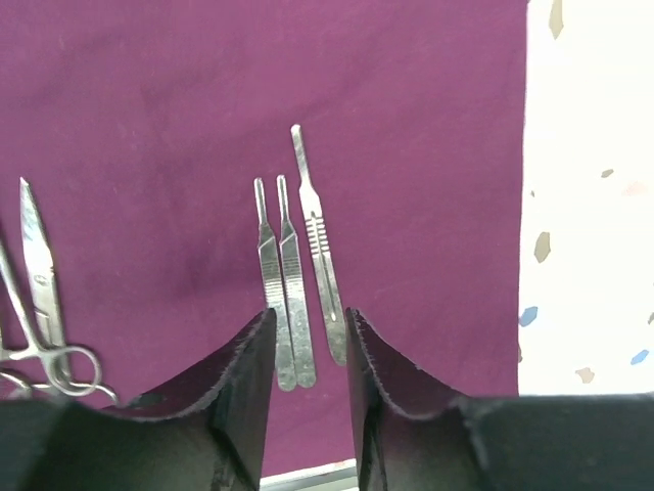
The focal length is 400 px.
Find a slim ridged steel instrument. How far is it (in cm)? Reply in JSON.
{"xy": [312, 210], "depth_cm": 20.4}
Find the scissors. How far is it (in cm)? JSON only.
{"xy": [53, 352], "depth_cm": 20.3}
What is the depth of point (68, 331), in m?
0.205
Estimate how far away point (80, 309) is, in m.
0.202
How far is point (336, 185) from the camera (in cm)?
20.2
